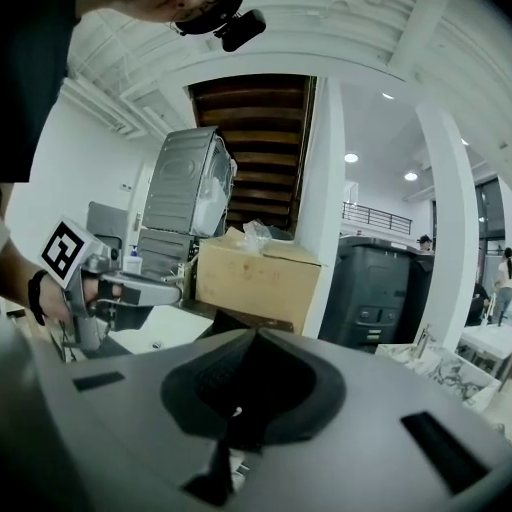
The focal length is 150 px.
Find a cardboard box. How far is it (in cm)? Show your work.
Position in the image: (274, 283)
Edges: (199, 256), (312, 294)
Size in the image = sqrt((312 - 199)^2 + (294 - 256)^2) = 119 px
Real size ≈ 50.5 cm
Depth = focal length * real size / size in the image = 150 * 50.5 / 119 = 63.7 cm
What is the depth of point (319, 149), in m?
1.114
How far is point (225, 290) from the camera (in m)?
0.629
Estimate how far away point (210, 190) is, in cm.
105.2
